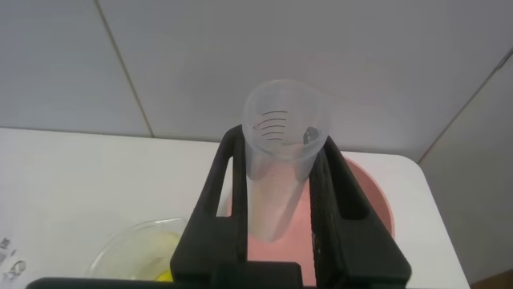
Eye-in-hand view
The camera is 29 cm above the table.
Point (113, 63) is 12 cm above the table.
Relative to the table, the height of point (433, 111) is 8 cm.
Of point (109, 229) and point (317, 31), point (109, 229) is lower.
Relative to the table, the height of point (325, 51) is 15 cm.
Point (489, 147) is 3 cm above the table.
